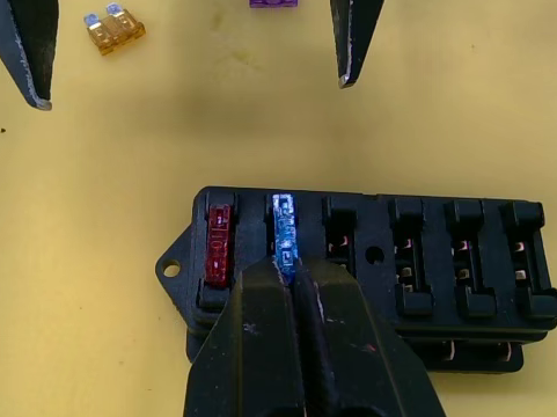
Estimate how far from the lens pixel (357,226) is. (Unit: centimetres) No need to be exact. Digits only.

11

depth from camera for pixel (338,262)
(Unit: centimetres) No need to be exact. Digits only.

11

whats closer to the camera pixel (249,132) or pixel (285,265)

pixel (285,265)

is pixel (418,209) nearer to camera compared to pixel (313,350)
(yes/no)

No

